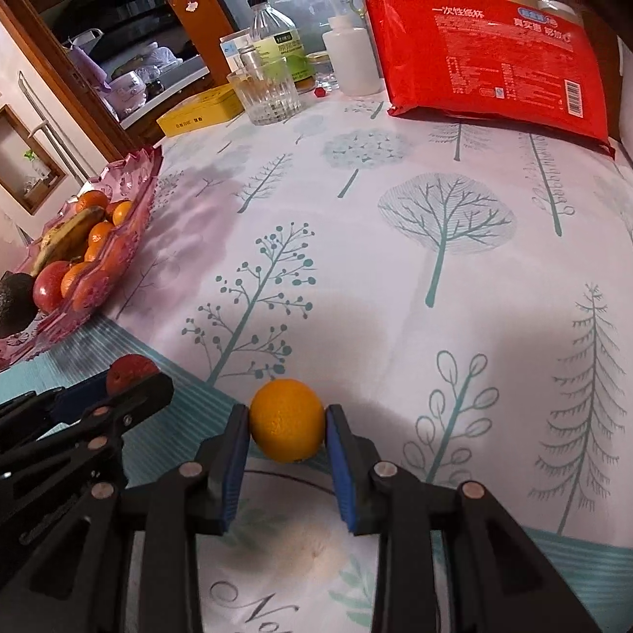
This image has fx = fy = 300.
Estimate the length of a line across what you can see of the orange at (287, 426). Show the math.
Real size ~ 3.5 cm
Edge pixels: (285, 379), (289, 463)
Size in the image = sqrt((289 - 285)**2 + (463 - 379)**2) = 84 px
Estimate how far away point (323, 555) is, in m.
0.108
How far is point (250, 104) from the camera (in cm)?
31.2
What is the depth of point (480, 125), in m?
0.208
